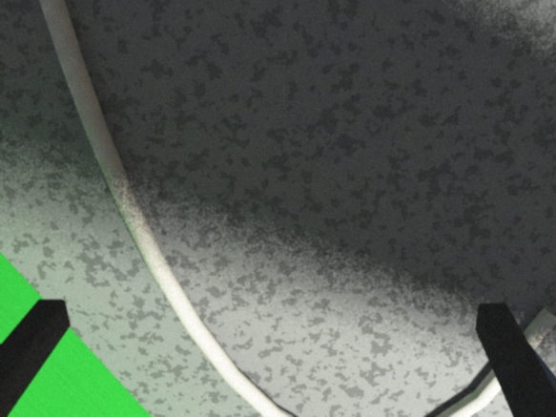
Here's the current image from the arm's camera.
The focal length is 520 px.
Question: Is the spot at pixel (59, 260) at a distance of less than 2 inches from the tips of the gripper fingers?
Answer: No

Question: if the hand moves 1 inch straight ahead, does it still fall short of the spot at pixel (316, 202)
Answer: Yes

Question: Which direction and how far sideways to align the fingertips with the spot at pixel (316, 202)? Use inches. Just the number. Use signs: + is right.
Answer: 0.4

